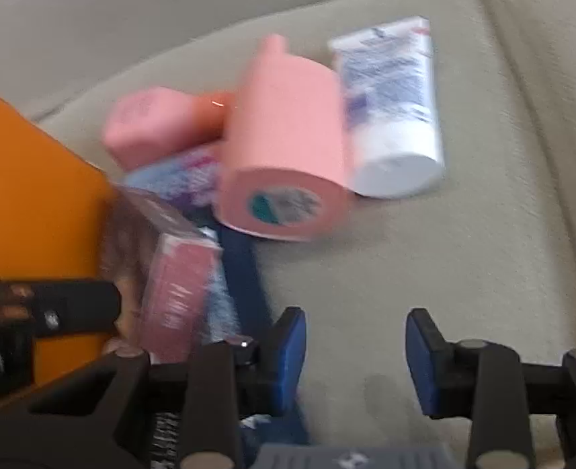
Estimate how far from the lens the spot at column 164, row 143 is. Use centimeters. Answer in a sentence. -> Looking through the camera, the spot at column 164, row 143 is about 26.5 centimeters away.
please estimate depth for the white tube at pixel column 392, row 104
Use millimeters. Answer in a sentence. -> Looking through the camera, the white tube at pixel column 392, row 104 is about 209 millimeters away.
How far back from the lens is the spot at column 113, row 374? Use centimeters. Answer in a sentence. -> In this image, the depth of the spot at column 113, row 374 is roughly 8.5 centimeters.
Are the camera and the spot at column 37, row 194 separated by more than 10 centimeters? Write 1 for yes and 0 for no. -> 1
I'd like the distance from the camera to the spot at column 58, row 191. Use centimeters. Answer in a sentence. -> The spot at column 58, row 191 lies at roughly 23.9 centimeters from the camera.
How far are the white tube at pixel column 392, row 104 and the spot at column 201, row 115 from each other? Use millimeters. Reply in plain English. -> Straight-line distance, the white tube at pixel column 392, row 104 to the spot at column 201, row 115: 106 millimeters.
